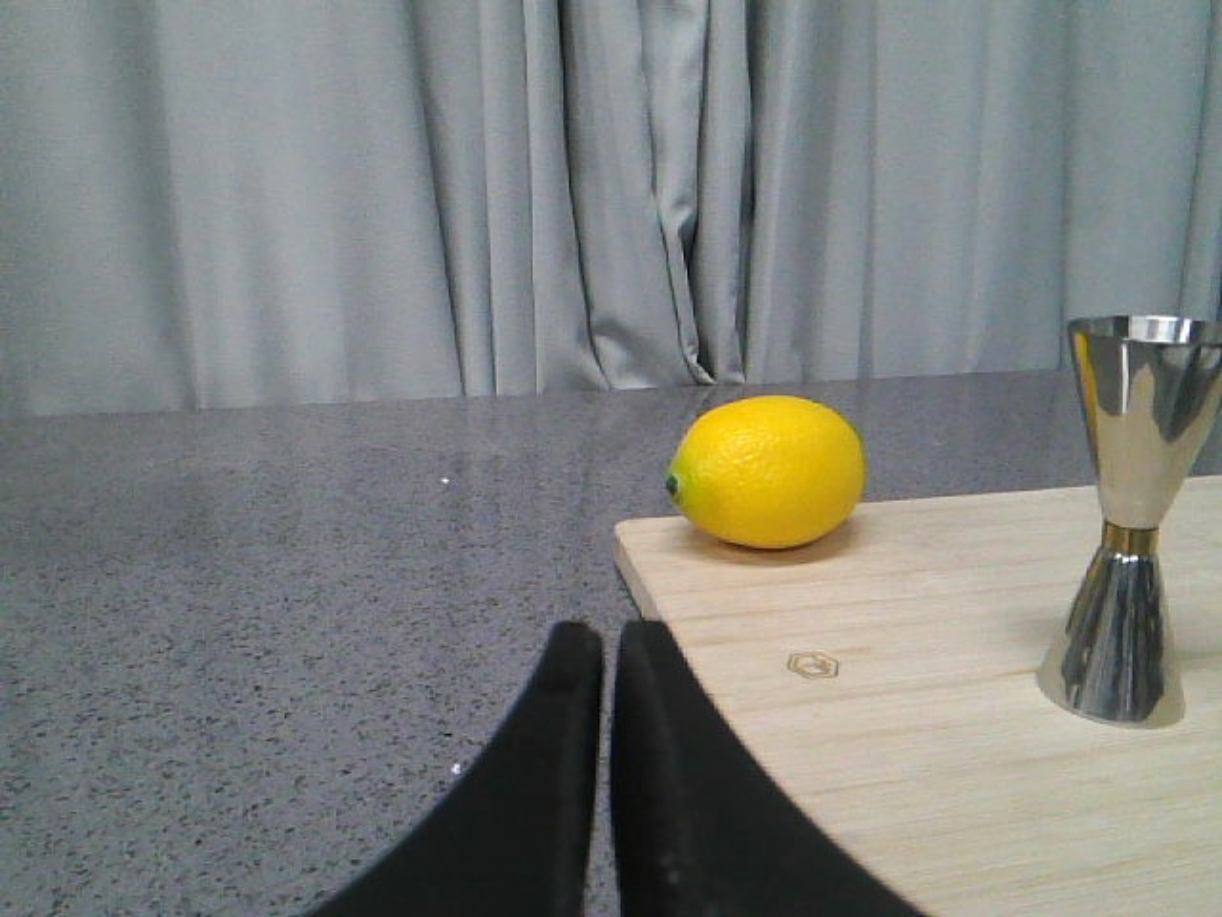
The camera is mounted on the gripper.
(1) Consider two statements: the jigger is to the right of the lemon, and the jigger is to the left of the lemon. Which statement holds, the first claim or the second claim?
Solution: The first claim
(2) In which direction, left or right, would the jigger travel across the frame if it were brought toward the middle?
Solution: Left
